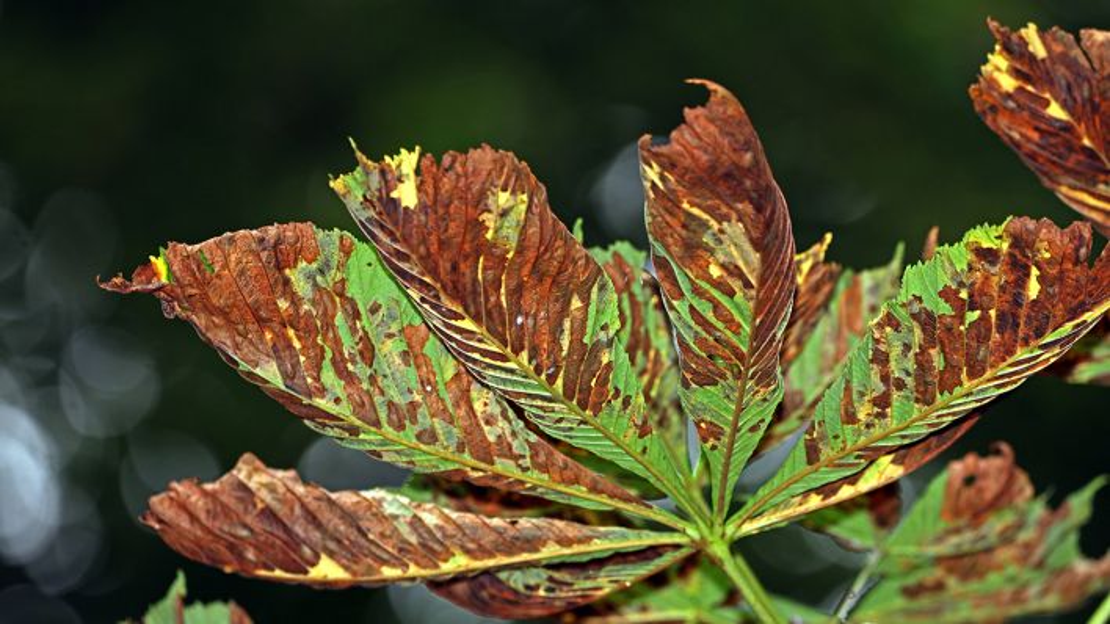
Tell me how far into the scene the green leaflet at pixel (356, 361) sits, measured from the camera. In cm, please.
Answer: ~43.1cm
